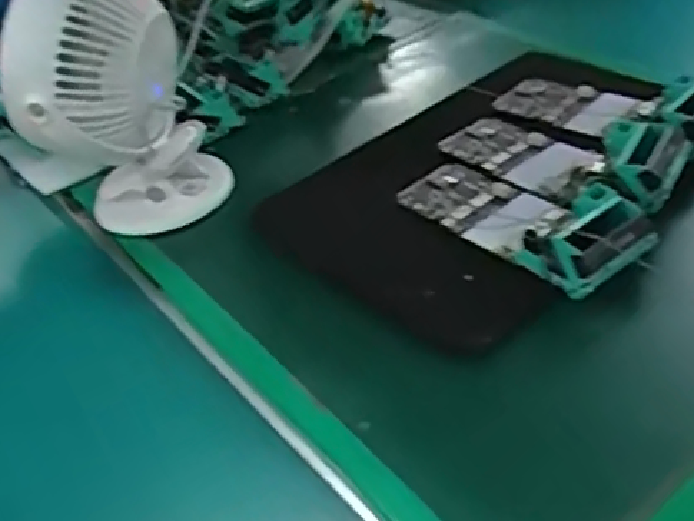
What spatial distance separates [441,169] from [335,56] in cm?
22.7

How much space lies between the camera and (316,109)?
0.720 meters

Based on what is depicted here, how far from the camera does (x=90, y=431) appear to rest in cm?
89.0

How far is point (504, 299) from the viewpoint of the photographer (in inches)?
19.75

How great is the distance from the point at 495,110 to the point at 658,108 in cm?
12.8

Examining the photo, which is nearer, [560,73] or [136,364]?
[560,73]

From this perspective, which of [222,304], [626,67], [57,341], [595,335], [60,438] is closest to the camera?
[595,335]

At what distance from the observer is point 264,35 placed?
70.2cm

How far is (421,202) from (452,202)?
0.023 m

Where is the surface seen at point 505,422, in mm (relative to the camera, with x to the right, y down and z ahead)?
(91, 93, 452)

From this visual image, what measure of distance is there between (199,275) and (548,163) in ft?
0.932

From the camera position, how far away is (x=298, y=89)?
730 mm

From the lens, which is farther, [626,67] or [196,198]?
[626,67]

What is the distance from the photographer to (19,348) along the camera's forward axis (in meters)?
0.776

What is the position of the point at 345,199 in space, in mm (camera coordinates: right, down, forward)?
(-1, -45, 585)

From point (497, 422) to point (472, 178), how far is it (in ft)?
0.669

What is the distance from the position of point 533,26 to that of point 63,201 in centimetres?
53.5

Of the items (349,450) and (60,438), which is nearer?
(349,450)

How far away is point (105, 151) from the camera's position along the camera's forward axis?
61.5cm

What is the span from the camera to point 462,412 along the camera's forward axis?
17.95 inches

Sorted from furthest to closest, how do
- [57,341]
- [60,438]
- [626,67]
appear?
[626,67] → [60,438] → [57,341]

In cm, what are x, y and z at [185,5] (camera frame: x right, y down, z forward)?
(-15.9, -25.1, 79.2)

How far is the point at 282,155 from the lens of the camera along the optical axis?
0.679 m
